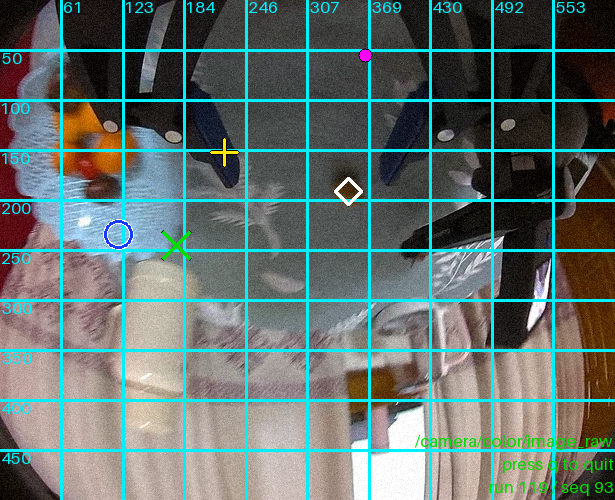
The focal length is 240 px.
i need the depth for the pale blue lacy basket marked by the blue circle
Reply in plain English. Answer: Looks like 193 mm.
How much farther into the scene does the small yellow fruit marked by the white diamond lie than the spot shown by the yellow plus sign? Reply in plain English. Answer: Roughly 114 mm farther from the camera.
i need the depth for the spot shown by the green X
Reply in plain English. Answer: Roughly 268 mm.
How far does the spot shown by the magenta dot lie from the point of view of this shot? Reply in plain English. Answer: It's 123 mm away.
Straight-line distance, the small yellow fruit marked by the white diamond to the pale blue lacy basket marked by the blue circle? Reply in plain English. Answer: roughly 242 mm
